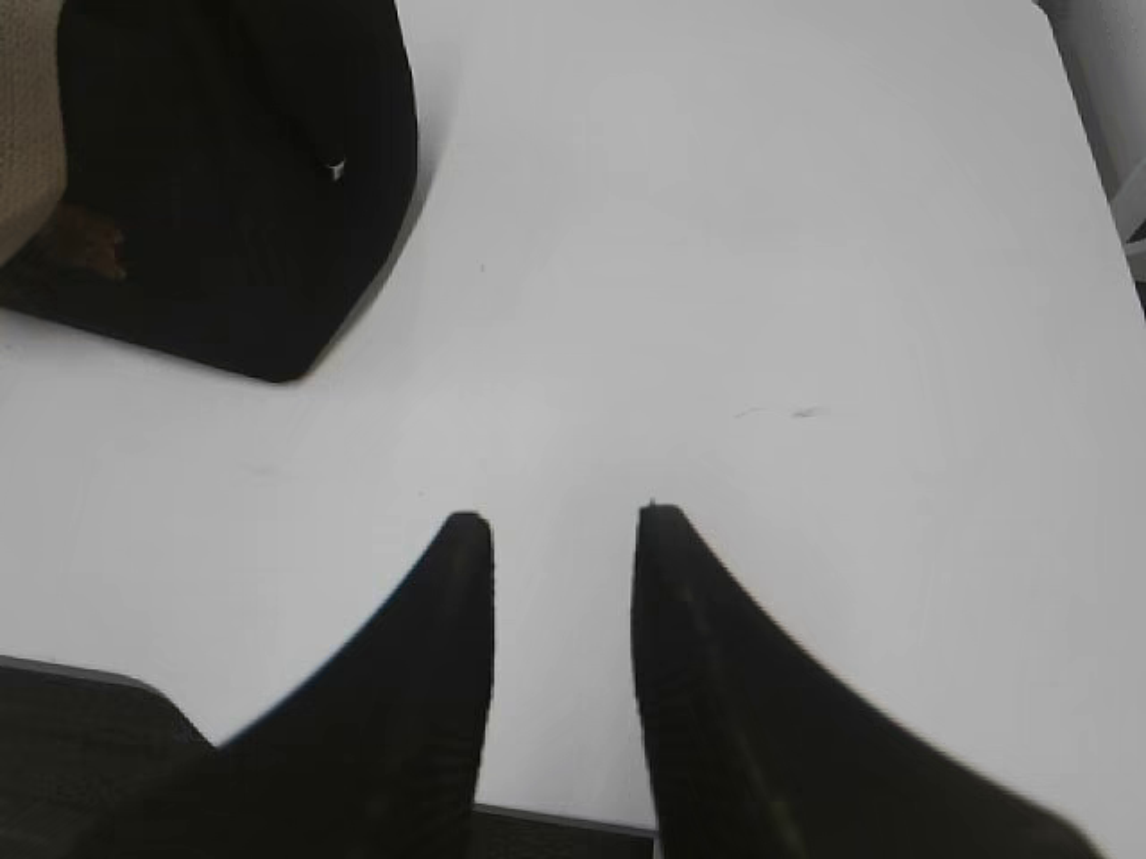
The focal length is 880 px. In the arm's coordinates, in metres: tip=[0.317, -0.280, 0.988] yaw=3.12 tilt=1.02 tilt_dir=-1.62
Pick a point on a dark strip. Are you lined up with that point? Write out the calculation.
Dark strip: at (557, 829)
Where the gripper would land if lowered straight down: (525, 835)
Gap right in the picture ≈ 0.011 m
Gap up in the picture ≈ 0.002 m
Picture right, in the arm's axes = (cos(yaw), sin(yaw)) = (cos(3.12), sin(3.12)) = (-1.000, 0.022)
Picture up, in the arm's axes = (-sin(yaw), cos(yaw)) = (-0.022, -1.000)
Move = gap right × picture right + gap up × picture up = 0.011 × (-1.000, 0.022) + 0.002 × (-0.022, -1.000) = (-0.011, -0.002) m
Goal = tip + move = (0.317, -0.280) + (-0.011, -0.002) = (0.306, -0.282) m
Distance to move = √((-0.011)² + (-0.002)²) = 0.011 m
Lined up (within 0.02 m)? 0.011 < 0.02, so yes
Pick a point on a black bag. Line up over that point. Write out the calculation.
Black bag: at (235, 179)
Where the gripper would land if lowered straight down: (525, 835)
Gap right in the picture ≈ -0.117 m
Gap up in the picture ≈ 0.212 m
Picture right, in the arm's axes = (cos(yaw), sin(yaw)) = (cos(3.12), sin(3.12)) = (-1.000, 0.022)
Picture up, in the arm's axes = (-sin(yaw), cos(yaw)) = (-0.022, -1.000)
Move = gap right × picture right + gap up × picture up = -0.117 × (-1.000, 0.022) + 0.212 × (-0.022, -1.000) = (0.112, -0.215) m
Goal = tip + move = (0.317, -0.280) + (0.112, -0.215) = (0.429, -0.495) m
Distance to move = √(0.112² + (-0.215)²) = 0.242 m
Lined up already (within 0.02 m)? 0.242 ≥ 0.02, so no
